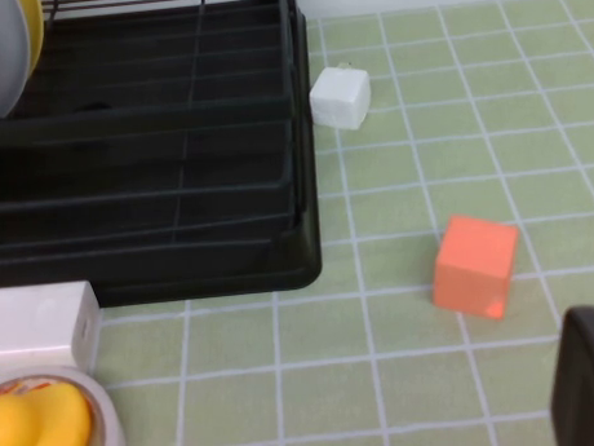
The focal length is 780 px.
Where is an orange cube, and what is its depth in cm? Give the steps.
Pixel: (474, 266)
Endpoints: (464, 314), (482, 220)
Size in the image = sqrt((482 - 464)**2 + (314 - 220)**2) = 96 px
Actual size ~ 5.3 cm
Depth = focal length * actual size / size in the image = 780 * 5.3 / 96 = 43.1 cm
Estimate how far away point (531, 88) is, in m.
0.583
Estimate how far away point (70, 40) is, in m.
0.649
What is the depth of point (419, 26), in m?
0.655
